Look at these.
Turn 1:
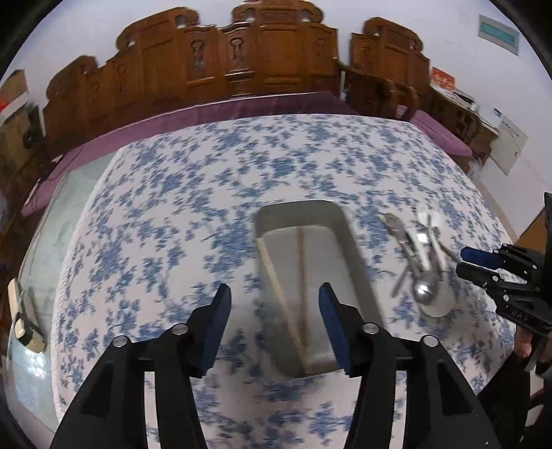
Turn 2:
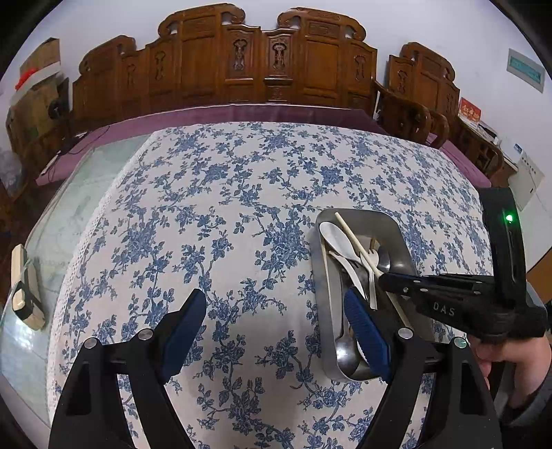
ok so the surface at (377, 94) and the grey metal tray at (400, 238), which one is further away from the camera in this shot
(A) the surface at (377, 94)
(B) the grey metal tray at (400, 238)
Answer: A
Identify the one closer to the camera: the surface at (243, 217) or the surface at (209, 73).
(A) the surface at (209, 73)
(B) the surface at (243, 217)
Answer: B
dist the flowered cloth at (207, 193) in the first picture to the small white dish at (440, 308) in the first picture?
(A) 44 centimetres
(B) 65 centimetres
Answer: A
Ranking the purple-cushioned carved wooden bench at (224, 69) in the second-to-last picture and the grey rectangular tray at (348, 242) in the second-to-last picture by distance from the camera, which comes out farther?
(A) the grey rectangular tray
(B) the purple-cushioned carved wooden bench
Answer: B
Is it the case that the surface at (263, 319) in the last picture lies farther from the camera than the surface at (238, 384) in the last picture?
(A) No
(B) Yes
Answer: B
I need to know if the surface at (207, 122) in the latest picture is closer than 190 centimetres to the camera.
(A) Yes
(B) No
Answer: A
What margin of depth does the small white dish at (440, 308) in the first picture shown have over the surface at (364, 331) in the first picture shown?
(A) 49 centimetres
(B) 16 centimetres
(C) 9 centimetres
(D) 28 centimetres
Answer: B
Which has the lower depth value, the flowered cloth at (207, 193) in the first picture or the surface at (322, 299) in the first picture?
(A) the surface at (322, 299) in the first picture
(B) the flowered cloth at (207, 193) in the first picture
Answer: A
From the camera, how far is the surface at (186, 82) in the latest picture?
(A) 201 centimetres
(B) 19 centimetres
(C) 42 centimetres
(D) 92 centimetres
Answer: D
